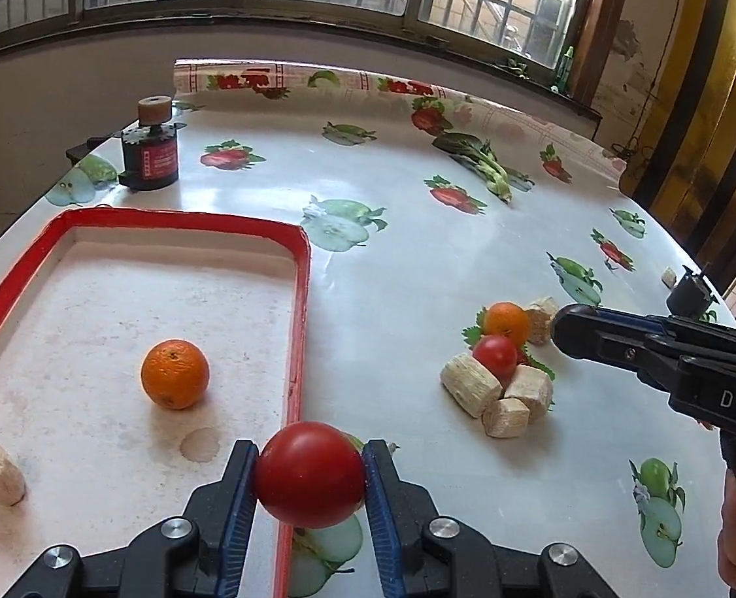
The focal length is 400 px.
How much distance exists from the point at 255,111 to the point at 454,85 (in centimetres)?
95.8

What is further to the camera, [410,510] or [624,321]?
[624,321]

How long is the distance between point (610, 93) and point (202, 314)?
166.3cm

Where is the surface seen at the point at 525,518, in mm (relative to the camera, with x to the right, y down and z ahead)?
(96, 121, 195)

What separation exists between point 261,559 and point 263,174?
0.371 metres

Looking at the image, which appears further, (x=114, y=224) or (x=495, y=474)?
(x=114, y=224)

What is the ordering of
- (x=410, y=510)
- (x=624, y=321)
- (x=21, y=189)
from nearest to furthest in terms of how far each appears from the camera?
1. (x=410, y=510)
2. (x=624, y=321)
3. (x=21, y=189)

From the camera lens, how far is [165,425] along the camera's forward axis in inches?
7.20

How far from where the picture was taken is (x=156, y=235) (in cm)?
28.2

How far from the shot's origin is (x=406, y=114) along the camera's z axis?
0.633m

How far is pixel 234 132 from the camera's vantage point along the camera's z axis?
1.613 ft

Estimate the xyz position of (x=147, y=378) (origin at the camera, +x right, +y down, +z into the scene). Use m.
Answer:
(-0.108, 0.038, 0.175)

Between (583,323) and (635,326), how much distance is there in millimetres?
26

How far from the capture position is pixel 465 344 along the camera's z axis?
0.286 meters

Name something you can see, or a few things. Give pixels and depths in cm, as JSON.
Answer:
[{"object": "dark jar", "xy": [150, 155], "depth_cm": 32.9}, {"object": "tablecloth", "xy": [395, 285], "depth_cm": 31.6}, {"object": "red tray", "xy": [81, 217], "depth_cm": 26.0}, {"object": "orange", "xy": [507, 323], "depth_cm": 27.5}, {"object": "tomato", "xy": [496, 355], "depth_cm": 25.3}]

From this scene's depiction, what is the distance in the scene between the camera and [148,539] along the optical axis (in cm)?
6.3

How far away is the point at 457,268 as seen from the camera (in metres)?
0.355

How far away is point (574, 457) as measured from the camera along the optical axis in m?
0.235
